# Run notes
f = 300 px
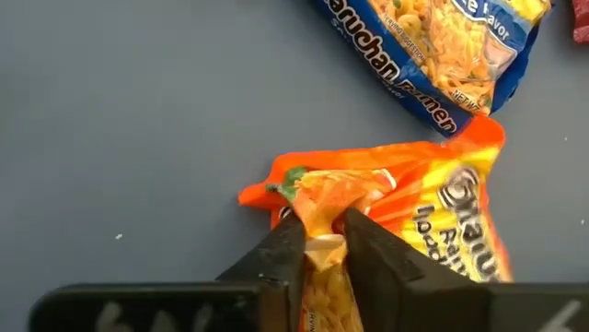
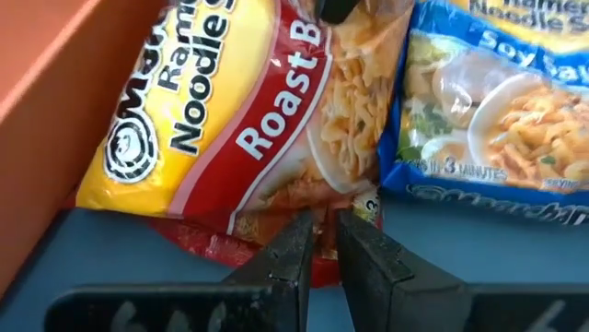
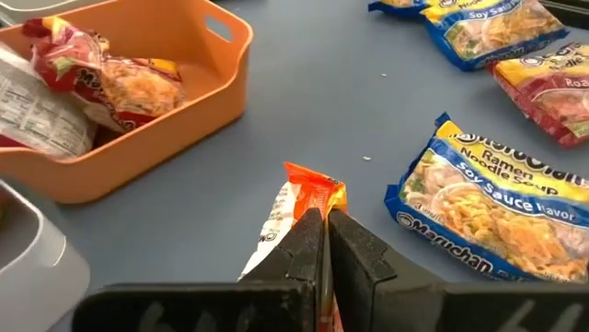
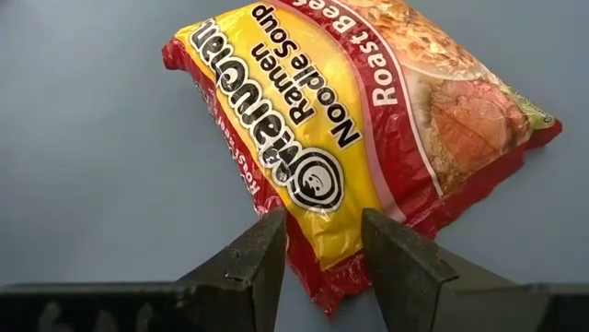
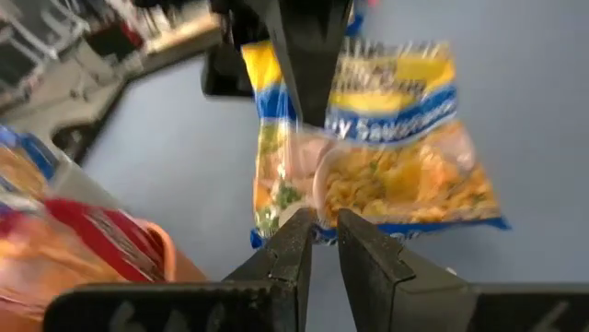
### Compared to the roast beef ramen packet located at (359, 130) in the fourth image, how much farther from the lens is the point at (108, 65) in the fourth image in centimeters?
9.5 centimetres

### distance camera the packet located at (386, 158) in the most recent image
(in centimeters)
13.8 centimetres

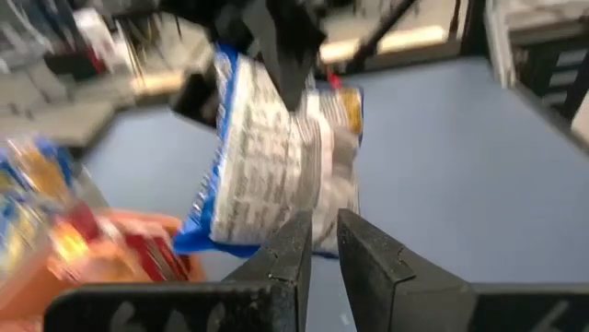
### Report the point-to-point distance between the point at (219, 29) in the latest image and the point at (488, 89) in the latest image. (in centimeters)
43.9 centimetres

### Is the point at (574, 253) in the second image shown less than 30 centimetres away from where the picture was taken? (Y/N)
Y

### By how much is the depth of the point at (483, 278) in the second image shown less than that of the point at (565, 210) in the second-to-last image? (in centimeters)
6.0 centimetres

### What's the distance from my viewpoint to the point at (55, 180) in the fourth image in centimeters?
15.2 centimetres

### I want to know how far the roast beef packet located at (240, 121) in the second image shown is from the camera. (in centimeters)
8.7 centimetres

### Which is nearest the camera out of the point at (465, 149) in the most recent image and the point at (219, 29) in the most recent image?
the point at (219, 29) in the most recent image

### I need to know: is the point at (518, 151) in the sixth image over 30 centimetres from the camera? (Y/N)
Y

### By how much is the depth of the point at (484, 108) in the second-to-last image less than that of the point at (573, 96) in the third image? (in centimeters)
4.4 centimetres

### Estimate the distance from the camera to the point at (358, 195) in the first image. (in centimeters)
10.1 centimetres

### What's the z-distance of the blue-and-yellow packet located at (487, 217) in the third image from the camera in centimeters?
19.3 centimetres

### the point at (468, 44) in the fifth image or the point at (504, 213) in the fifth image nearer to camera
the point at (504, 213) in the fifth image

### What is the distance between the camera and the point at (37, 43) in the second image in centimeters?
14.7 centimetres

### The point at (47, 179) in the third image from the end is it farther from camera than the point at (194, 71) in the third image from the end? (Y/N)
Y

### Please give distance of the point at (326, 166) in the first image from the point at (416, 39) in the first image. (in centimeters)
6.9 centimetres

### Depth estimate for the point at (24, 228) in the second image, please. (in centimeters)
10.4 centimetres

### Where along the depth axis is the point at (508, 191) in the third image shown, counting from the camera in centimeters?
20.8 centimetres

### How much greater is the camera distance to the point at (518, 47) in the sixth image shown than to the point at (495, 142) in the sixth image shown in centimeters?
15.4 centimetres

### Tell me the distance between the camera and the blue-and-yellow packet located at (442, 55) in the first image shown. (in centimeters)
12.9 centimetres

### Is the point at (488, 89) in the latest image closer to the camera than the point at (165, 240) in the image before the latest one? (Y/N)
N

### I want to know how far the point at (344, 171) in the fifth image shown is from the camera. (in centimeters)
13.6 centimetres

